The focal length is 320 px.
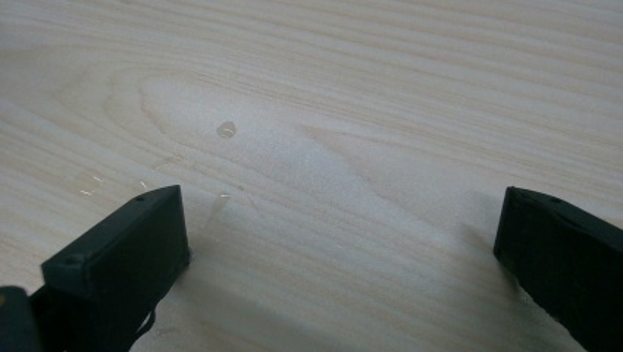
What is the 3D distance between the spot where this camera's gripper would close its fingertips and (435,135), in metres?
0.04

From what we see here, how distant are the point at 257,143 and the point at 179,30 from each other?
0.239ft

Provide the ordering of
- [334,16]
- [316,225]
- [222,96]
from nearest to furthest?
[316,225] < [222,96] < [334,16]

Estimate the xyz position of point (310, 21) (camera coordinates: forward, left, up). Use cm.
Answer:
(14.5, 0.0, 7.0)

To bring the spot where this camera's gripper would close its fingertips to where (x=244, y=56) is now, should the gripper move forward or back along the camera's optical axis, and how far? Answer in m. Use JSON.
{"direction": "forward", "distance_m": 0.023}

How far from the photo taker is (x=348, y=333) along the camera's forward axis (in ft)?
0.28

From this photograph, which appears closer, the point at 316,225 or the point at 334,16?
the point at 316,225

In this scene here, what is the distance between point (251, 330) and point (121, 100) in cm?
10.0

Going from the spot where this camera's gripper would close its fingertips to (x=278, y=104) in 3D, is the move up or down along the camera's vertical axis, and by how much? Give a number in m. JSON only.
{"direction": "up", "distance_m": 0.034}

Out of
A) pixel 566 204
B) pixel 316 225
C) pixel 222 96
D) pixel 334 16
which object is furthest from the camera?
pixel 334 16

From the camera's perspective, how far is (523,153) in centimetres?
11.2

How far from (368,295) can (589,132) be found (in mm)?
103

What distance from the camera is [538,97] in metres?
0.12

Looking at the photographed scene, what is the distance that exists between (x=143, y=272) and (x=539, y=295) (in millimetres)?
87

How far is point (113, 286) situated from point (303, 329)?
4.9 cm

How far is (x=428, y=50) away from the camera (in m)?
0.14

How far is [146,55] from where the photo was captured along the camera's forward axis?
13.6cm

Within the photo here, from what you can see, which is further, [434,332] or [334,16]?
[334,16]

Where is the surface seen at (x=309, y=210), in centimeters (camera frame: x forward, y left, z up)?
(10.3, 0.1, -1.1)

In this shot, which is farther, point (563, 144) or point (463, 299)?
point (563, 144)

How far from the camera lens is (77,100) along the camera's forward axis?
0.12 m

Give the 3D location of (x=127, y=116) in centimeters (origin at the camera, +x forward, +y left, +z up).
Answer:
(12.1, 7.0, 2.3)

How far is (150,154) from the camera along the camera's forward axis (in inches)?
4.44

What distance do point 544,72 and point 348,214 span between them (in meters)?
0.10

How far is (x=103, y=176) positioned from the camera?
10.9 cm

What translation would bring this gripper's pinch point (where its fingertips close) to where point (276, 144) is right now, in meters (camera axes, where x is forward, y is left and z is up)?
(0.002, 0.021, 0.018)

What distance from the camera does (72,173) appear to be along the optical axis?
110 mm
